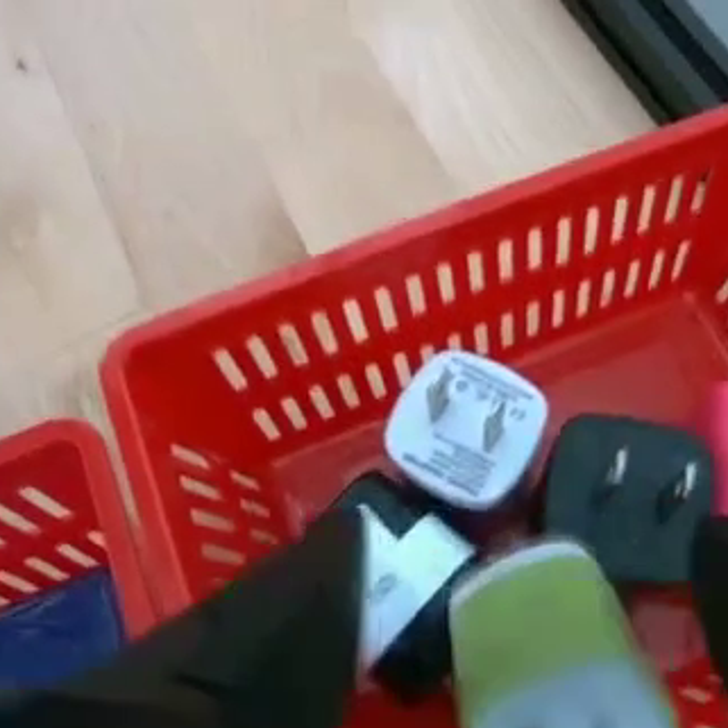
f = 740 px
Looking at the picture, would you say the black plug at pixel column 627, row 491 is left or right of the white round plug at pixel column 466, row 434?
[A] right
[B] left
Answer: [A]
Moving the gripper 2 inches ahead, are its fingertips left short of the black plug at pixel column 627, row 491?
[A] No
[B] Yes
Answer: [A]
